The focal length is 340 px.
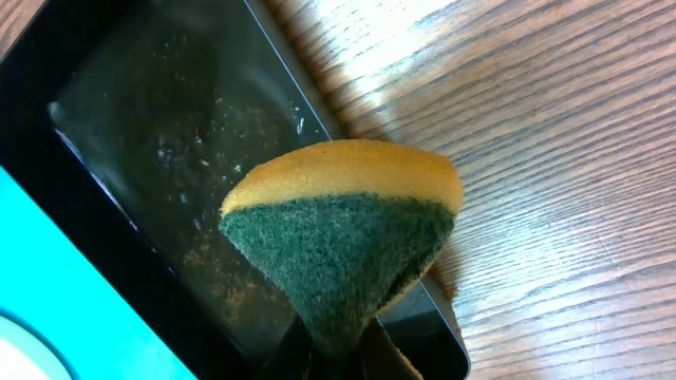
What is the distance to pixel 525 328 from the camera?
0.209 meters

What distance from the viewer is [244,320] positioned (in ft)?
0.867

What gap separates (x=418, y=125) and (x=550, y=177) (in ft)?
0.232

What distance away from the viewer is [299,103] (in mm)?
183

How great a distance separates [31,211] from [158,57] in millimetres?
188

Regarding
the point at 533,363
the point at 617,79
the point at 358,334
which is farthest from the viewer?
the point at 533,363

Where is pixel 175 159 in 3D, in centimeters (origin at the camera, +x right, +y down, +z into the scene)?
(-10.1, -1.8, 21.8)

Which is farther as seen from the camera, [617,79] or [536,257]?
[536,257]

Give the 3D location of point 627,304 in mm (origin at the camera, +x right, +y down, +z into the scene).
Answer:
(161, 64, 187)

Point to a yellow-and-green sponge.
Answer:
[343,228]

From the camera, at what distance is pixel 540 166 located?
0.554 feet

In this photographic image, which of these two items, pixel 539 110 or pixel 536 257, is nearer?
pixel 539 110

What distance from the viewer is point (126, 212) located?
245mm

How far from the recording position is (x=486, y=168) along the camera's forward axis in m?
0.175

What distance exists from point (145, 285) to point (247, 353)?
0.099 m

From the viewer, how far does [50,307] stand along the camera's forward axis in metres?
0.322

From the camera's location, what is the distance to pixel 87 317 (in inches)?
12.36

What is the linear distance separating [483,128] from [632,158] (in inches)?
2.68
